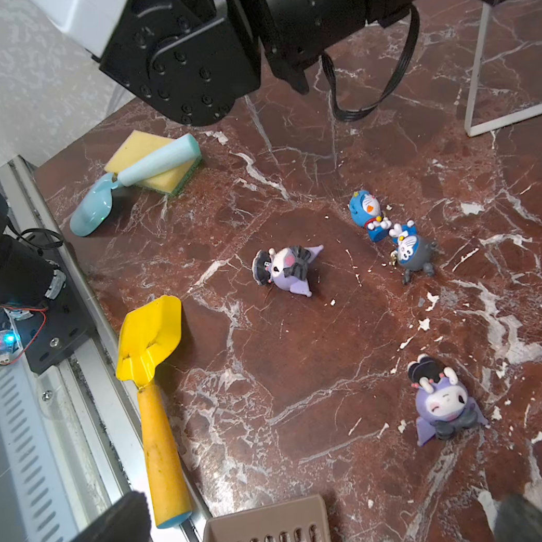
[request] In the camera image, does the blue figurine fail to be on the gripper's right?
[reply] no
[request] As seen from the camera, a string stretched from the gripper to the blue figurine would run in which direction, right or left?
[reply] right
